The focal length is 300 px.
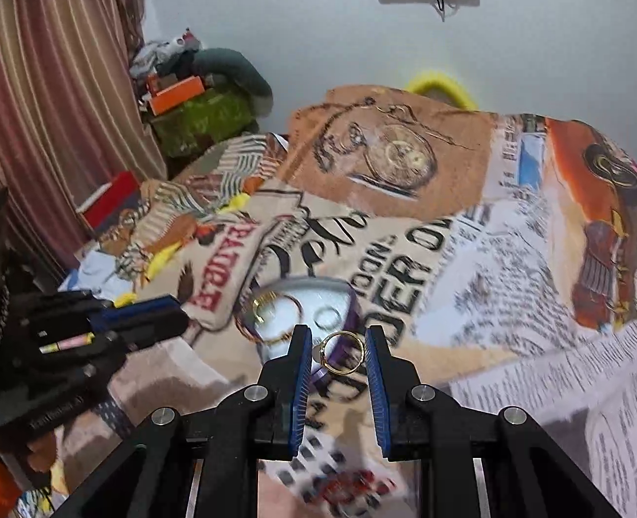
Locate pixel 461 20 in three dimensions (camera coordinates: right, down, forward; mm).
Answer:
(540, -932, 812)

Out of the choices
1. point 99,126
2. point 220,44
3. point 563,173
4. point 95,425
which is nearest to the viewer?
point 95,425

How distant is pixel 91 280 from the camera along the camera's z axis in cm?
67.3

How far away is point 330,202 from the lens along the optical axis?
0.486 metres

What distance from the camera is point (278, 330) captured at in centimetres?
25.2

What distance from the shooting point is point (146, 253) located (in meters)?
0.710

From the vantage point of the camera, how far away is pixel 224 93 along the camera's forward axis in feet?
4.595

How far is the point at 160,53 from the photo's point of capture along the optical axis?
1.228m

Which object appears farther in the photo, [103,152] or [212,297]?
[103,152]

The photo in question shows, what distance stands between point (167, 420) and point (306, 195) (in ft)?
1.524

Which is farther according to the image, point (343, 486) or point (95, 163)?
point (95, 163)

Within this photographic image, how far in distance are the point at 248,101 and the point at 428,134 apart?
1377 millimetres

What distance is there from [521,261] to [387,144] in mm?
327

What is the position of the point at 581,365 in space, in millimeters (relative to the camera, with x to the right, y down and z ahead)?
(208, 85, 163)

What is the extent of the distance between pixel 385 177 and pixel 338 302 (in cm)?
30.0

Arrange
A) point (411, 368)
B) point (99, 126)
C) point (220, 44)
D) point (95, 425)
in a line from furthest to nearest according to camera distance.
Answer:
1. point (220, 44)
2. point (99, 126)
3. point (95, 425)
4. point (411, 368)

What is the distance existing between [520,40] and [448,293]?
118.4cm

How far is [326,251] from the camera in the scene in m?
0.342

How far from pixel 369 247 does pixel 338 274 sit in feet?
0.142

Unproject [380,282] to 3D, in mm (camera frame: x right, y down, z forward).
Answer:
(58, 22, 281)

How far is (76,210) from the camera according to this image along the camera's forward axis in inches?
36.63

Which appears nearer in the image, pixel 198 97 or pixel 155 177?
pixel 198 97

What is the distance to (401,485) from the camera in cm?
14.0
